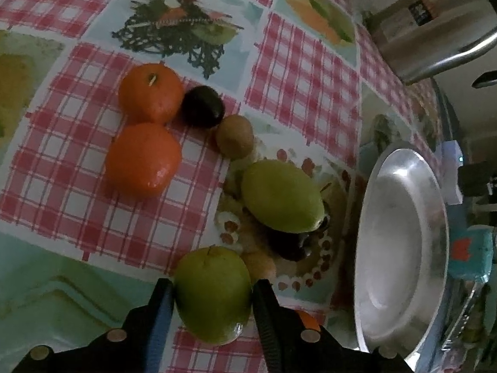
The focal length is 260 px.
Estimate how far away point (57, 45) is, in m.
0.126
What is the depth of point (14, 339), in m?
0.107
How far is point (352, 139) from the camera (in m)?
0.214
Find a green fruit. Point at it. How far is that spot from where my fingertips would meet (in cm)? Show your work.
Where the fingertips would meet: pixel (209, 284), depth ≈ 13.1 cm
Green fruit: pixel (278, 193), depth ≈ 13.7 cm
Ahead = object depth - fingertip depth = 13.7 - 13.1 = 0.6 cm
Right of the fingertips ≈ 3.6 cm
Down from the fingertips ≈ -4.6 cm
Distance = √(ahead² + right² + down²) = √(0.6² + 3.6² + (-4.6)²) = 5.9 cm
